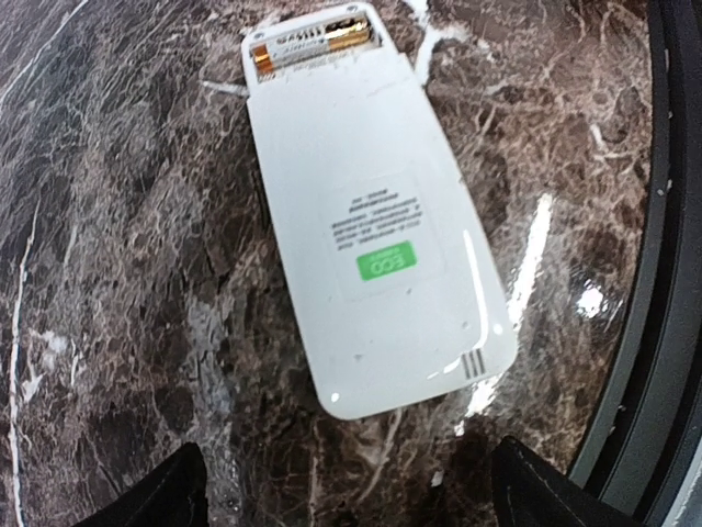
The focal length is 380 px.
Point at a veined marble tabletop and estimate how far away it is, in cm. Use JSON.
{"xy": [110, 275], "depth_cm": 12.5}
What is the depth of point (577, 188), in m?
0.110
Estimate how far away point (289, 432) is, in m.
0.108
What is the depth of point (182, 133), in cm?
13.2
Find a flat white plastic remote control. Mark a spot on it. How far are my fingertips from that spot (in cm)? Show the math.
Where the fingertips would meet: pixel (350, 463), depth ~ 9.2 cm
Flat white plastic remote control: pixel (373, 220), depth ~ 9.8 cm
Forward = object depth - fingertip depth = 9.8 - 9.2 = 0.6 cm
Right of the fingertips ~ 0.6 cm
Down from the fingertips ~ -6.6 cm
Distance = sqrt(forward**2 + right**2 + down**2) = sqrt(0.6**2 + 0.6**2 + (-6.6)**2) = 6.7 cm
